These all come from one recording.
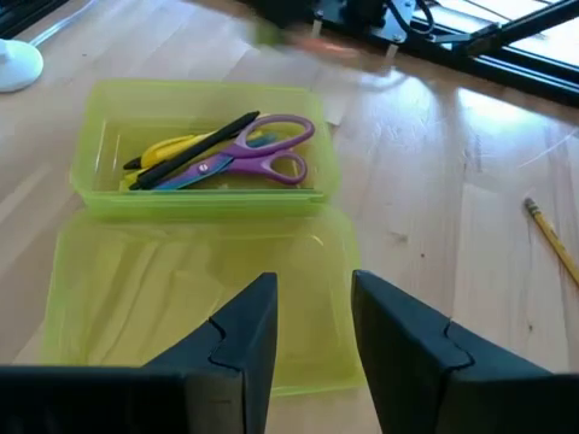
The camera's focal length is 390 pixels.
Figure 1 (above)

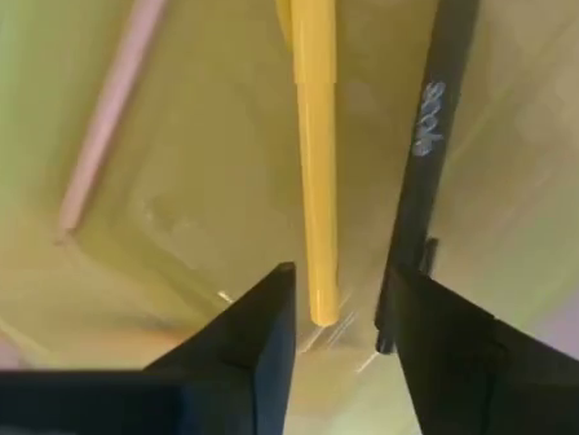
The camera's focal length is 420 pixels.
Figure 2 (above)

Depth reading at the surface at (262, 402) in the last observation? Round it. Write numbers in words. Six centimetres.
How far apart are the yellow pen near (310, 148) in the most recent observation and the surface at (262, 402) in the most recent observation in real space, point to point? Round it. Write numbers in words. Seven centimetres.
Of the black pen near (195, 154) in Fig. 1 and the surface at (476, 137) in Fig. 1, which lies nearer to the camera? The black pen near (195, 154) in Fig. 1.
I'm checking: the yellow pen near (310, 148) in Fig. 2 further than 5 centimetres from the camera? Yes.
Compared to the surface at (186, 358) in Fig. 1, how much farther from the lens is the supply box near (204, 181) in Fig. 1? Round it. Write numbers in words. Twenty-nine centimetres.
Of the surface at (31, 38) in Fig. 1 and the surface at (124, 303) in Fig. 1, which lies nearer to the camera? The surface at (124, 303) in Fig. 1.
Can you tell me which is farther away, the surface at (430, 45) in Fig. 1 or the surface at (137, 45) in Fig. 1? The surface at (430, 45) in Fig. 1.
